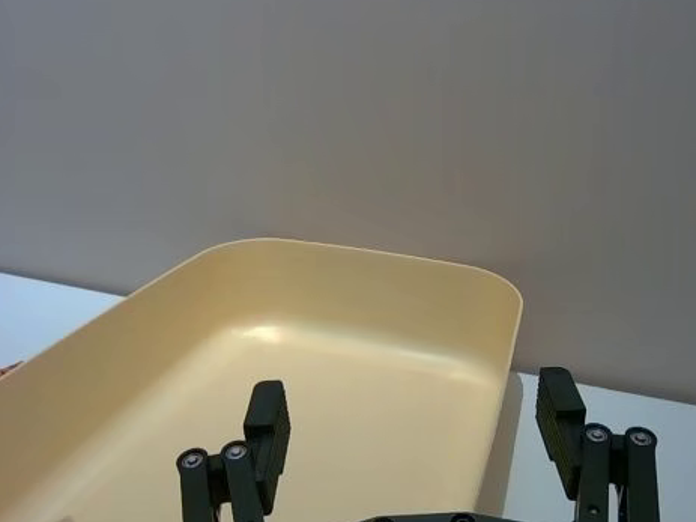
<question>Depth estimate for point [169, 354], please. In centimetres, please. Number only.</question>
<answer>43.4</answer>
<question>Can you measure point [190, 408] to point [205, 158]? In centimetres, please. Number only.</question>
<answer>19.0</answer>
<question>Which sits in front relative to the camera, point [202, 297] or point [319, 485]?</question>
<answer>point [319, 485]</answer>
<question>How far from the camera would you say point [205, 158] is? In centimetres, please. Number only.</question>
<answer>47.4</answer>
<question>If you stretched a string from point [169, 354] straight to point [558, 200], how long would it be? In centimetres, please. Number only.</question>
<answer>29.2</answer>
